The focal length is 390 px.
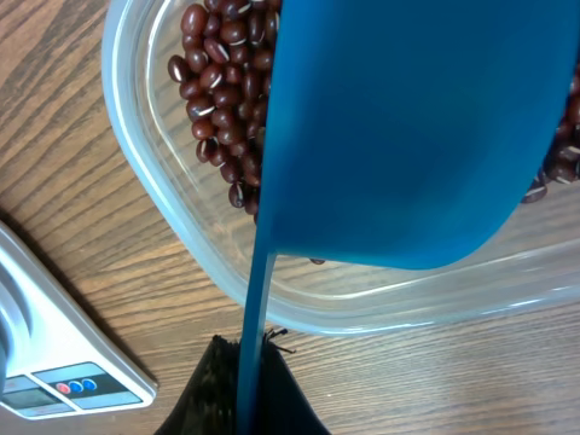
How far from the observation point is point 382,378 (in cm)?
24.2

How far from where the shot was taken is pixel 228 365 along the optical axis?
7.5cm

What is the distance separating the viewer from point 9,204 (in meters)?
0.21

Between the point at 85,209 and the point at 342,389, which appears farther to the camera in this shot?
the point at 342,389

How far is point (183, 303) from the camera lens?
0.23 metres

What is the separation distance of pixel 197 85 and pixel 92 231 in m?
0.14

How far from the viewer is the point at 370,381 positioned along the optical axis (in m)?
0.24

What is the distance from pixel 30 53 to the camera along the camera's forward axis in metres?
0.16

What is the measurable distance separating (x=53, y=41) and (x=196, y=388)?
0.547ft

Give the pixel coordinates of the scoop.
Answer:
(413, 134)

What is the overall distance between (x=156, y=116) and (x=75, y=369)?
230mm

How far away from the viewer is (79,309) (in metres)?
0.24

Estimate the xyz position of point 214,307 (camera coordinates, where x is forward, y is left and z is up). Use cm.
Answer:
(23.2, 4.6, -5.4)

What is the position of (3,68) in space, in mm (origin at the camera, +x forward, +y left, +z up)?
(169, 134, 70)

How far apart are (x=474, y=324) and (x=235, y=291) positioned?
0.479ft

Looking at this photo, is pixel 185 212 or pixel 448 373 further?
pixel 448 373

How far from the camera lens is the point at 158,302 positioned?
23.7cm

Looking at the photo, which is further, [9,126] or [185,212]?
[9,126]
